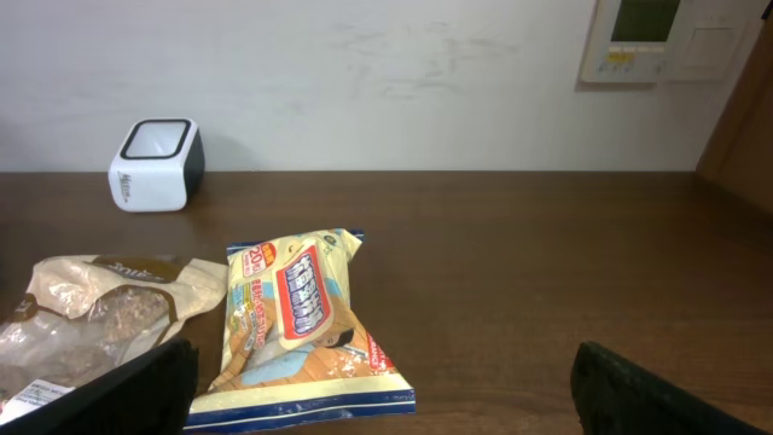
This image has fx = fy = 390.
1. What 3D move in camera directions (left/right, up/down, forward/back) takes the bag at 307,369 to the position of the white barcode scanner at 157,168? In centimeters, please.
left 23.3 / up 15.0 / forward 24.6
2. Would the white barcode scanner turn out narrow enough for fingers spreading to 7 cm? Write 1 for yes and 0 for no.
0
